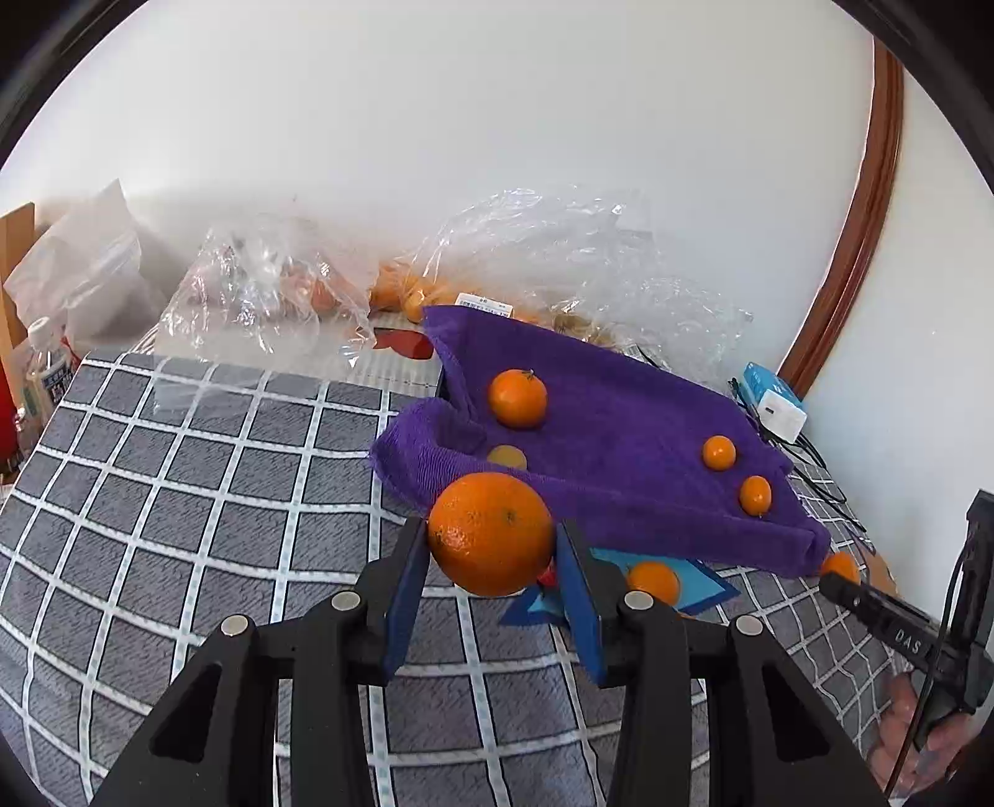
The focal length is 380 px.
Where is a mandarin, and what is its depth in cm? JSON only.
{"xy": [517, 398], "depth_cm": 25.4}
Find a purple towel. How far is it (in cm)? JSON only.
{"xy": [622, 447], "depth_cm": 28.9}
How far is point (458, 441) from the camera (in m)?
0.218
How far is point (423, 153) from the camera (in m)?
0.344
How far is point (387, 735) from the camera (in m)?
0.103
